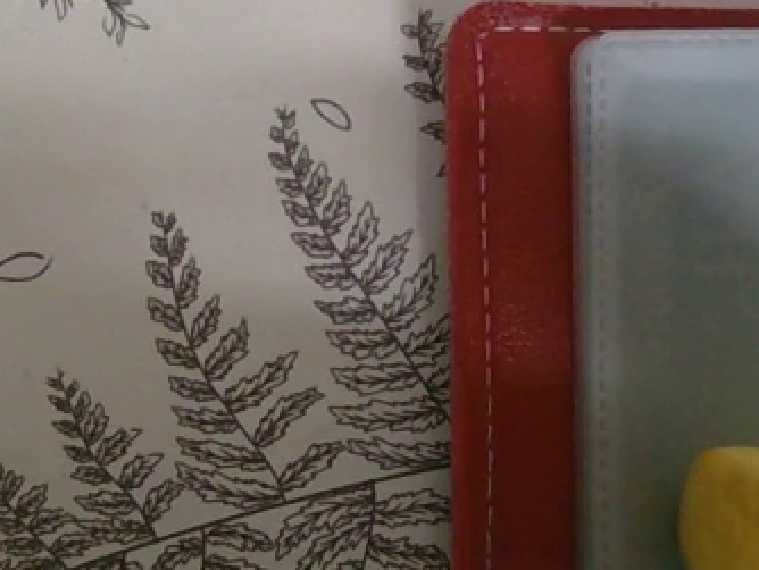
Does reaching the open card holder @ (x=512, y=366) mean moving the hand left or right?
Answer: right
